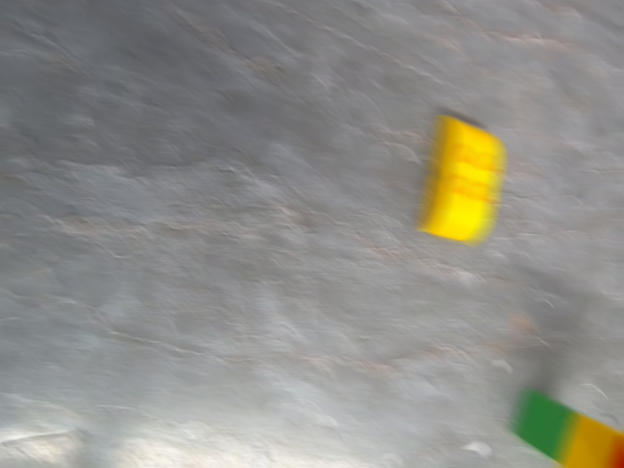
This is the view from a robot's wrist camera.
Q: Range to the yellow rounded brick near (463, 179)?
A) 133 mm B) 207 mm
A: B) 207 mm
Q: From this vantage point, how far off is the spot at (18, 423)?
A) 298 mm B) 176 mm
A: B) 176 mm
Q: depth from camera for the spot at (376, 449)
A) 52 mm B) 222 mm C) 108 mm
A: B) 222 mm
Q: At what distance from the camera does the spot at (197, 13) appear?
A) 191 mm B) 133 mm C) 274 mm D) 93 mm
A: A) 191 mm
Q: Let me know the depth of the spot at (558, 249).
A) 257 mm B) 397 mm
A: A) 257 mm
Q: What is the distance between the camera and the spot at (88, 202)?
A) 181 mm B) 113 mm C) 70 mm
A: A) 181 mm
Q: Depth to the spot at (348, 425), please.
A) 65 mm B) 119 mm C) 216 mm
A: C) 216 mm
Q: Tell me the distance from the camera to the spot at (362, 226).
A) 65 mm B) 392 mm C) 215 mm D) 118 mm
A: C) 215 mm
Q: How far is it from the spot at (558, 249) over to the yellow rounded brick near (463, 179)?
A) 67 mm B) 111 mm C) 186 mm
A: B) 111 mm
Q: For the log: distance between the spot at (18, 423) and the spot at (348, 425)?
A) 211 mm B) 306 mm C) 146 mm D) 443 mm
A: C) 146 mm
